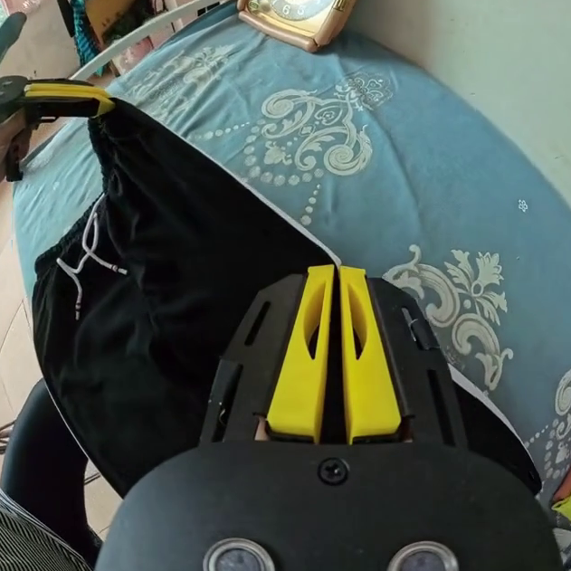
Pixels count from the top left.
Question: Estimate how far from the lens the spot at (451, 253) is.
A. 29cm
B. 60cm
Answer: A.

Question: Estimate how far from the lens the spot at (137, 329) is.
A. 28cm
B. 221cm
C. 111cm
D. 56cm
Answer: A.

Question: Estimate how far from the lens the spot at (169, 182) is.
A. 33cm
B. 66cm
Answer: A.

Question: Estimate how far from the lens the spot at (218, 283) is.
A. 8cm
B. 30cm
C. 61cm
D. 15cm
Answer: B.

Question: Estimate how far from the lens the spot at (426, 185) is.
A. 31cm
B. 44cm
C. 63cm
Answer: A.

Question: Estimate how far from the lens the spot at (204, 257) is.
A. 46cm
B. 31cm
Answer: B.

